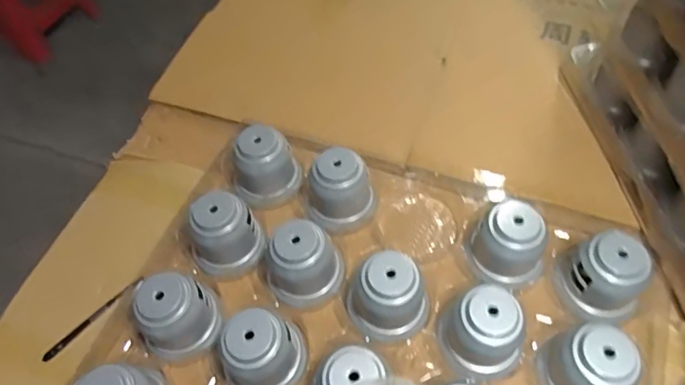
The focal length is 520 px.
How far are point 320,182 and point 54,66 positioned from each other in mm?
1789

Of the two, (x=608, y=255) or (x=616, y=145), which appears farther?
(x=616, y=145)

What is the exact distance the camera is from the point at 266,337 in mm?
506

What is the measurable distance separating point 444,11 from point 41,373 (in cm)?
92.5

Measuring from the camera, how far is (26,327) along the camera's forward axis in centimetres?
61.6

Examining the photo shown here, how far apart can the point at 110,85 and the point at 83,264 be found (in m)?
1.574

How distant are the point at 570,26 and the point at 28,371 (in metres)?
0.874

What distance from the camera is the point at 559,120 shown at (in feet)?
2.568

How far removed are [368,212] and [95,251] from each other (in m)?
0.353

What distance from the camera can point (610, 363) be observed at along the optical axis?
47.4 centimetres

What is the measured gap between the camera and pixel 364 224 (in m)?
0.650

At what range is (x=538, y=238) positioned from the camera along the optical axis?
1.782 feet

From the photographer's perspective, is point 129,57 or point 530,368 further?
point 129,57

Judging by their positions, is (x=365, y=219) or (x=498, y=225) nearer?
(x=498, y=225)

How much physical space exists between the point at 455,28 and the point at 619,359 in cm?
75.6

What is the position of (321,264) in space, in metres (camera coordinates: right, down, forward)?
(-0.023, 0.077, 0.557)

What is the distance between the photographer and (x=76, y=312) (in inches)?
24.39

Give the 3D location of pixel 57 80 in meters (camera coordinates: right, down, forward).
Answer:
(-1.099, -0.430, 2.002)

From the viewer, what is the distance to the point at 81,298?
630 millimetres

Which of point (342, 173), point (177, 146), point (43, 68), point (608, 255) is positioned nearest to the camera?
point (608, 255)

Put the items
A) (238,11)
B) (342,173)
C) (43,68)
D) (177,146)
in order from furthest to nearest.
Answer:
(43,68), (238,11), (177,146), (342,173)

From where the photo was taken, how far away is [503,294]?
0.509 metres

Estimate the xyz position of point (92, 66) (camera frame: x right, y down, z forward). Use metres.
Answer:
(-0.958, -0.485, 1.993)
